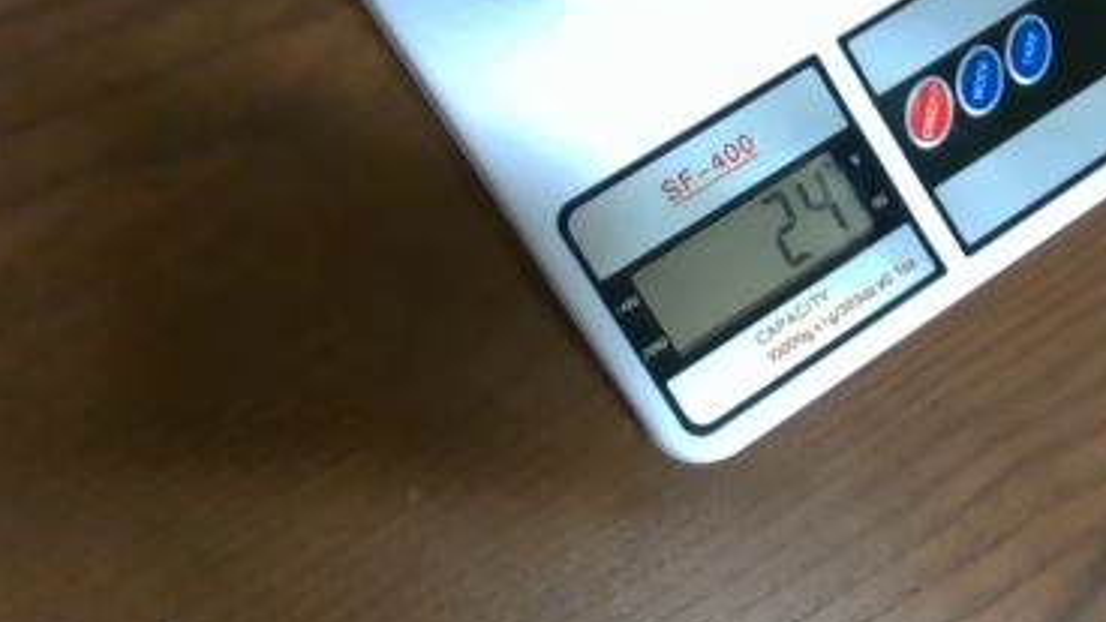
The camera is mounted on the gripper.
### How long is the display at <752, 253>?
0.052 meters

